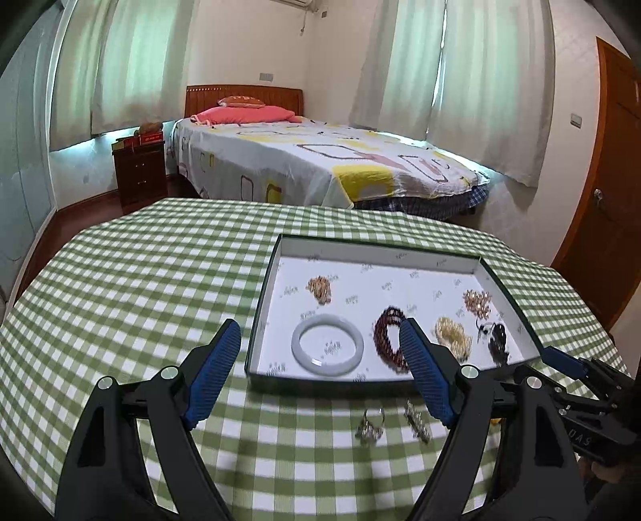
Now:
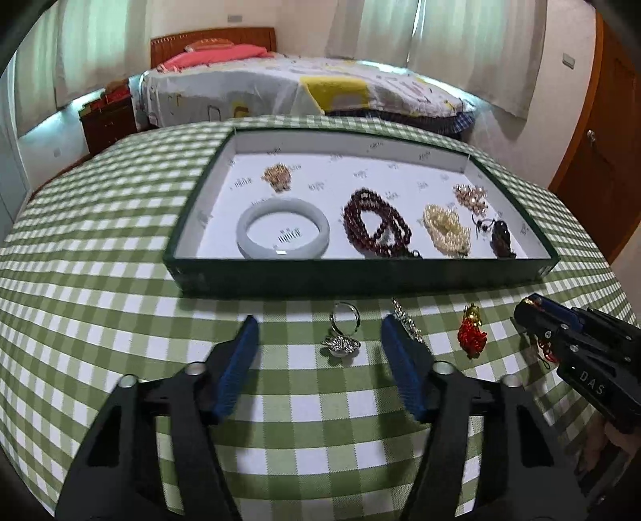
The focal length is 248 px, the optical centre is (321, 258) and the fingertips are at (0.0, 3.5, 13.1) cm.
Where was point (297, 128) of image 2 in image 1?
[335, 238]
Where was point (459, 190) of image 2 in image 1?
[468, 296]
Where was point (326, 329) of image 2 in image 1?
[359, 421]
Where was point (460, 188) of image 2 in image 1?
[468, 295]
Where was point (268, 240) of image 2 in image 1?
[316, 351]
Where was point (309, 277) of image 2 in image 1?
[349, 388]
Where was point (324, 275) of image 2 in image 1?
[362, 388]
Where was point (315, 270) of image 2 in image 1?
[354, 385]
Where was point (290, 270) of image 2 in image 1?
[337, 385]
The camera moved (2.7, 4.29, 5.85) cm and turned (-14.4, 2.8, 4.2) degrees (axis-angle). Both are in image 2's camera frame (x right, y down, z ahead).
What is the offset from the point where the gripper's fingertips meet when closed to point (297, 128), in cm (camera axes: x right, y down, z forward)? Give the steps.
Match in image 1: (335, 238)
Lens distortion: too large to triangulate
Estimated depth ≈ 26.2 cm
Right of the camera ≈ -2.8 cm
Down from the camera ≈ -15.3 cm
From the fingertips = (right, down, depth) - fingertips = (-2.8, -15.3, 26.2) - (0.0, 3.5, 13.1) = (-2.8, -18.8, 13.1) cm
Between the fingers? no
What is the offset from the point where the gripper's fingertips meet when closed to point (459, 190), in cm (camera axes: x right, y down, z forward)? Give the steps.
Match in image 1: (468, 296)
Lens distortion: too large to triangulate
Estimated depth ≈ 25.5 cm
Right of the camera ≈ 16.5 cm
Down from the camera ≈ -8.2 cm
From the fingertips = (right, down, depth) - fingertips = (16.5, -8.2, 25.5) - (0.0, 3.5, 13.1) = (16.5, -11.7, 12.4) cm
Between the fingers? no
